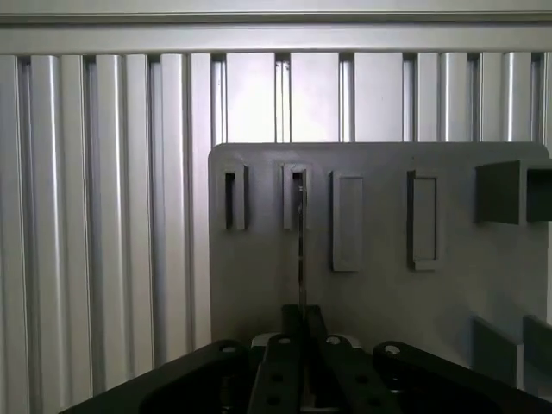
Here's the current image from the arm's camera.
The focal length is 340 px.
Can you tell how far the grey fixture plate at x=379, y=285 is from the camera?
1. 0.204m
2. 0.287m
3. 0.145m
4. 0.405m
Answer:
1.
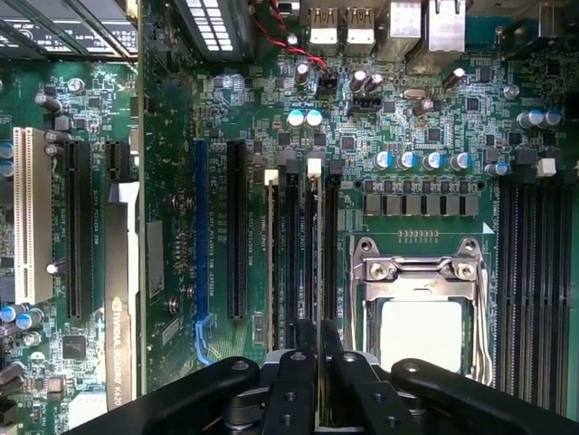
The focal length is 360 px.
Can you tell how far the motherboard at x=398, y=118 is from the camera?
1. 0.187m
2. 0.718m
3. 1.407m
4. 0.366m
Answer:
1.
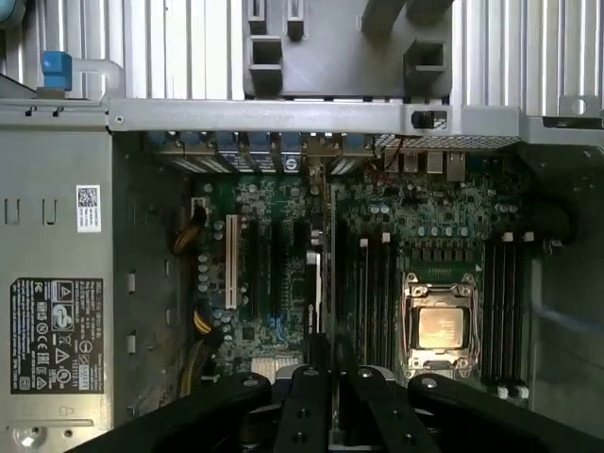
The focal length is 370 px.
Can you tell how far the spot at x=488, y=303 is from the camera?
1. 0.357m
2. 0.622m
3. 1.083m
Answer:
1.
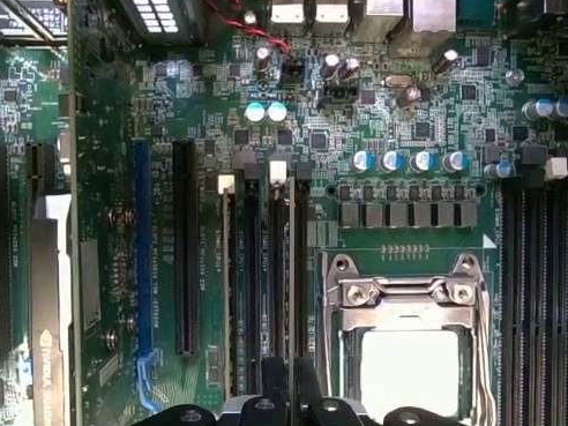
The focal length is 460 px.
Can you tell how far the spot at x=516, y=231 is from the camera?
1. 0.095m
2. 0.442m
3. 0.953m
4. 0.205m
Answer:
4.
